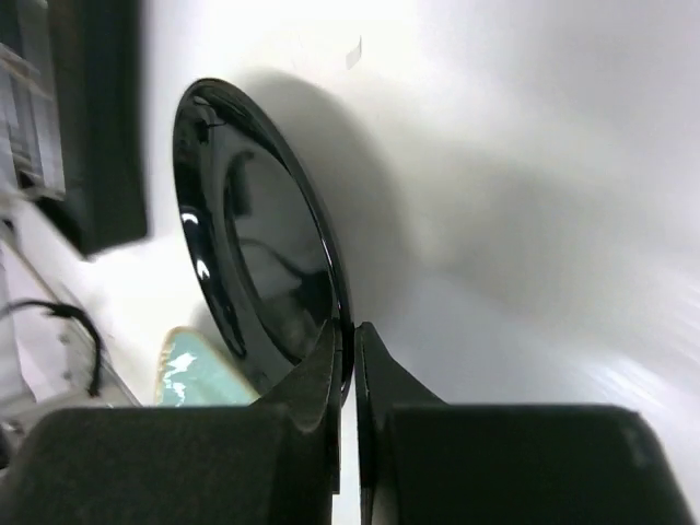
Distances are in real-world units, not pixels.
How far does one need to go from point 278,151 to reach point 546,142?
0.10m

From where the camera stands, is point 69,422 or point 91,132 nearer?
point 69,422

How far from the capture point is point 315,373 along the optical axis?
0.10 meters

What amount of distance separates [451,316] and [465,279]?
0.056 ft

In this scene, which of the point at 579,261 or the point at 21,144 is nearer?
the point at 579,261

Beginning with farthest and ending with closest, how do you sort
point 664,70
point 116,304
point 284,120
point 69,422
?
point 116,304 > point 284,120 > point 664,70 > point 69,422

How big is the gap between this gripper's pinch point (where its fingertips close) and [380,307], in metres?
0.04

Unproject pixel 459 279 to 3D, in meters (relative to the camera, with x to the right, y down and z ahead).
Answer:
(0.038, 0.004, 0.160)

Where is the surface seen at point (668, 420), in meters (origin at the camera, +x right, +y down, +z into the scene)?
(0.094, 0.046, 0.128)

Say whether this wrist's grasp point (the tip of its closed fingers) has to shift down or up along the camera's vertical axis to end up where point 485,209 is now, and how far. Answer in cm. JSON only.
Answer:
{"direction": "up", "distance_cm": 4.2}

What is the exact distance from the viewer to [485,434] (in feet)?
0.11

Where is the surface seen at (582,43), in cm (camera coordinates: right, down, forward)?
(6.2, -6.2, 11.7)

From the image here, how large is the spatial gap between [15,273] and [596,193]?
68.1 cm

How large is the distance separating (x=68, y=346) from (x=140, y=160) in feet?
1.03

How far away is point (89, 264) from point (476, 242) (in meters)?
0.39

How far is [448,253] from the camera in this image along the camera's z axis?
0.526 ft

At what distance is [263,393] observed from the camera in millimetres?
219

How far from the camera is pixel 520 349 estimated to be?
0.15 meters

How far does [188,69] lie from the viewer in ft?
0.76

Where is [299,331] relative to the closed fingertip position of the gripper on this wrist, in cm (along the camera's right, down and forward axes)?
(-2.4, 0.7, 4.6)

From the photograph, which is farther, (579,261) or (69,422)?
(579,261)

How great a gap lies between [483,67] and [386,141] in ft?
0.14

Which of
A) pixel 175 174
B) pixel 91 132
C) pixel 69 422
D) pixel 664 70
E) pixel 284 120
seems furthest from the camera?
pixel 91 132

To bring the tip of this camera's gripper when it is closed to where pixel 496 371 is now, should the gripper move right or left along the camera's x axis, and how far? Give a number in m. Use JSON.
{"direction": "right", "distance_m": 0.054}

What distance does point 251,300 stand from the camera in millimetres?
218

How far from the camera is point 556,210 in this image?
0.13 m

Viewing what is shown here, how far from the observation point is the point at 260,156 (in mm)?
183
